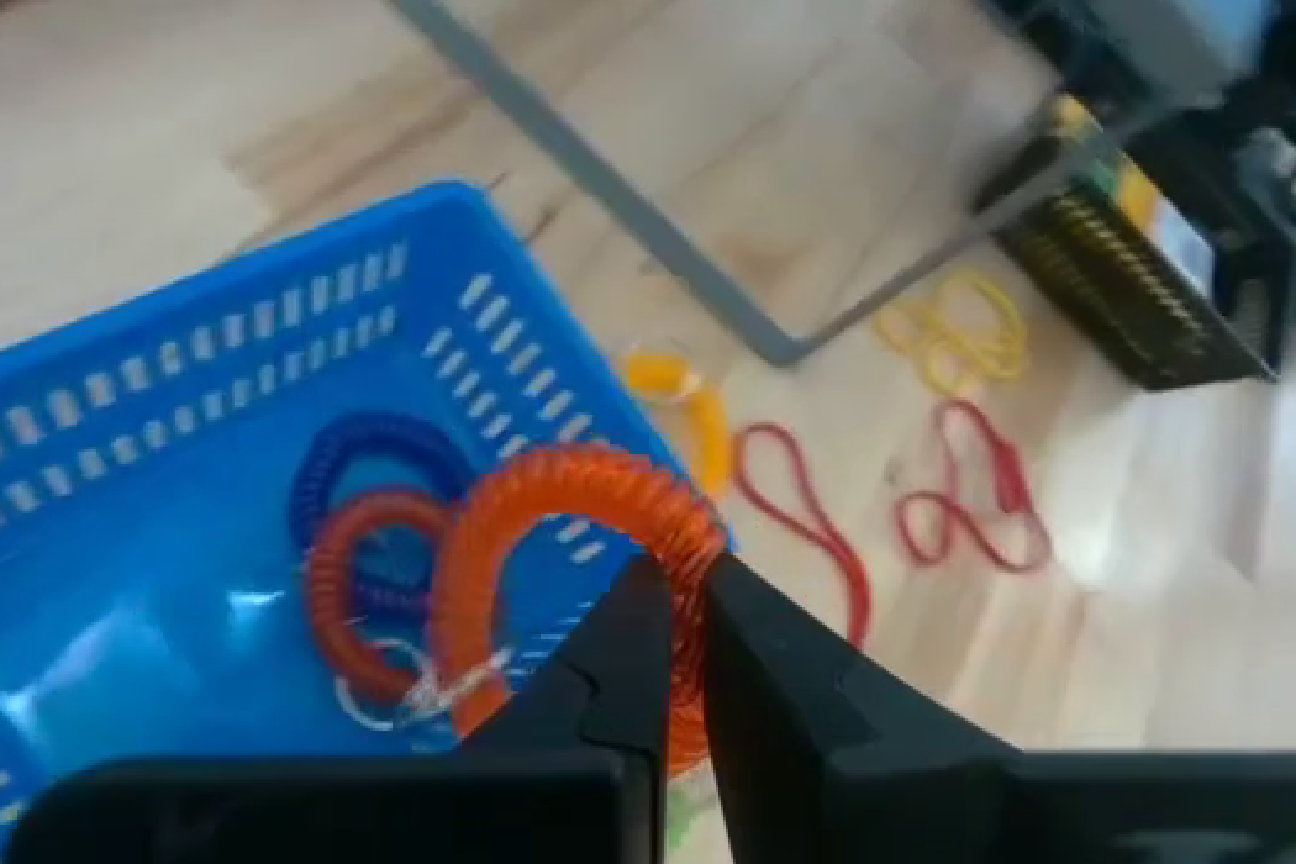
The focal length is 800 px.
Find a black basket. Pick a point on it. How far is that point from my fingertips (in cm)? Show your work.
Where the fingertips would meet: pixel (689, 591), depth ≈ 11.0 cm
Black basket: pixel (1183, 341), depth ≈ 35.3 cm
Ahead = object depth − fingertip depth = 35.3 − 11.0 = 24.3 cm
Right of the fingertips ≈ 24.4 cm
Down from the fingertips ≈ -6.8 cm
Total distance = √(ahead² + right² + down²) = √(24.3² + 24.4² + (-6.8)²) = 35.1 cm
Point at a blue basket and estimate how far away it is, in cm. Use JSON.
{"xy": [62, 630], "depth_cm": 17.0}
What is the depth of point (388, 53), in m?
0.263
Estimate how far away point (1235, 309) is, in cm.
38.5
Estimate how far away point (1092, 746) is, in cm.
29.3
